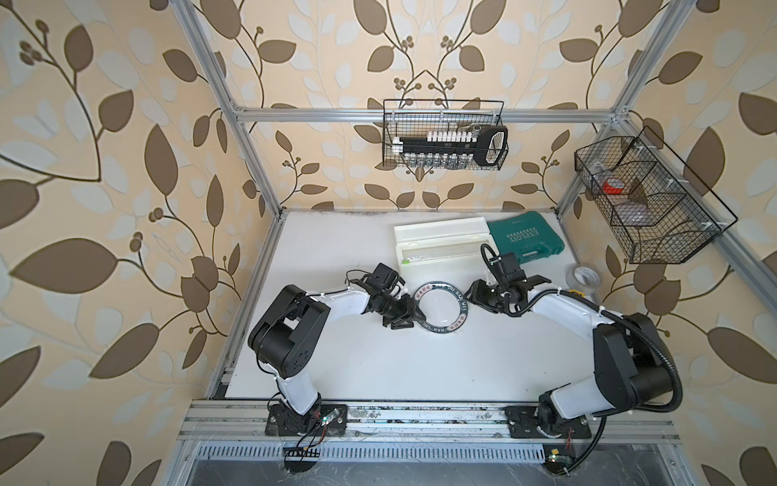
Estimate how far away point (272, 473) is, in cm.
69.4
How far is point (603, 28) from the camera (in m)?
0.770
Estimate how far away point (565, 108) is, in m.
0.929
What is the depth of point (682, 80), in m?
0.731
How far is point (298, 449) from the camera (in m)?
0.735
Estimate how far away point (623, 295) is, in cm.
93.2
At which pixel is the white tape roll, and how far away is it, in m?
(581, 278), 1.025 m
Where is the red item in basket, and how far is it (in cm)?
(607, 188), 82.3 cm
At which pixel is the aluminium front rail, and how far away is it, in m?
(361, 421), 0.763 m
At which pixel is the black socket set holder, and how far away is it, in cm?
(487, 145), 85.5 cm
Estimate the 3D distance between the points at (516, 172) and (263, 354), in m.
1.020
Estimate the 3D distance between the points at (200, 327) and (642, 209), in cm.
124.7
